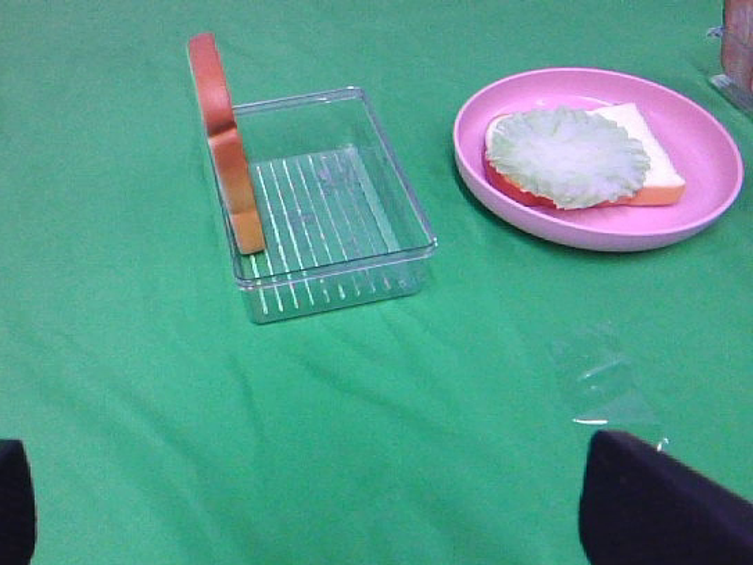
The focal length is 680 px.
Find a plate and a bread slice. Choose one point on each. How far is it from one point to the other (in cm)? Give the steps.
Plate: pixel (705, 153), depth ≈ 53.9 cm
Bread slice: pixel (664, 186), depth ≈ 49.9 cm
Offset in the image plane ≈ 6.1 cm
Depth offset = 53.9 - 49.9 = 4.0 cm
Distance = √(offset in the image plane² + depth offset²) = √(6.1² + 4.0²) = 7.3 cm
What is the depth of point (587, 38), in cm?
68.6
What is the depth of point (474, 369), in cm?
43.2
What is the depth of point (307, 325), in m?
0.459
